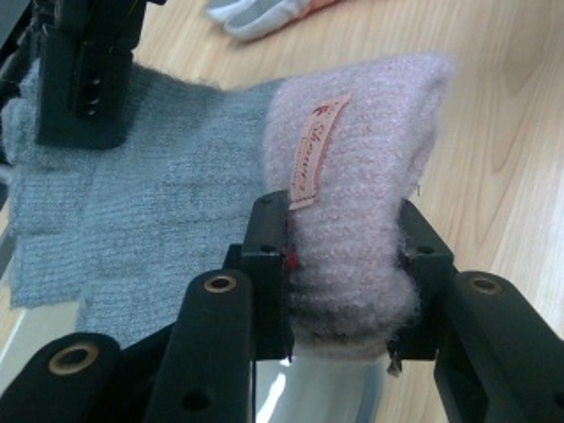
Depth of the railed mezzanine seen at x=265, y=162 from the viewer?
not in the image
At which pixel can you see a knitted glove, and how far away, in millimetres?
x=159, y=203, 136mm
